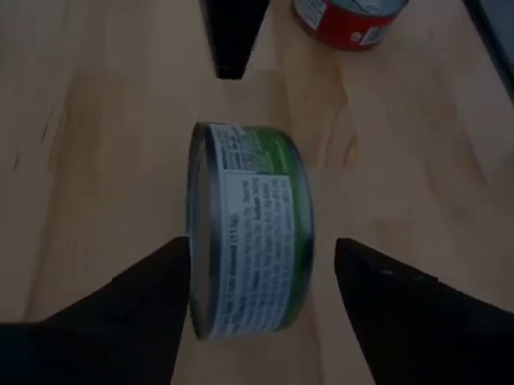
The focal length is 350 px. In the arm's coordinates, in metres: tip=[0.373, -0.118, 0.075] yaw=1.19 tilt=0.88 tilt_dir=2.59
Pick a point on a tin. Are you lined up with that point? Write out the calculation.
Tin: pixel (246, 227)
Spot straight below the gripper: (267, 255)
Offset right in the picture ≈ -0.008 m
Offset up in the picture ≈ 0.006 m
Picture right, in the arm's axes = (cos(yaw), sin(yaw)) = (cos(1.19), sin(1.19)) = (0.372, 0.928)
Picture up, in the arm's axes = (-sin(yaw), cos(yaw)) = (-0.928, 0.372)
Move = offset right × picture right + offset up × picture up = -0.008 × (0.372, 0.928) + 0.006 × (-0.928, 0.372) = (-0.009, -0.005) m
Target = tip + move = (0.373, -0.118) + (-0.009, -0.005) = (0.364, -0.123) m
Length of the move = √((-0.009)² + (-0.005)²) = 0.010 m
Lined up (within 0.02 m)? 0.010 < 0.02, so yes
